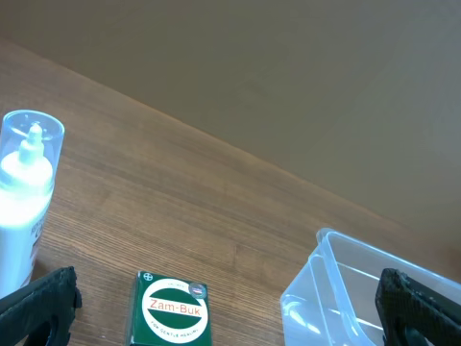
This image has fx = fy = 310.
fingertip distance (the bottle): 12.7 cm
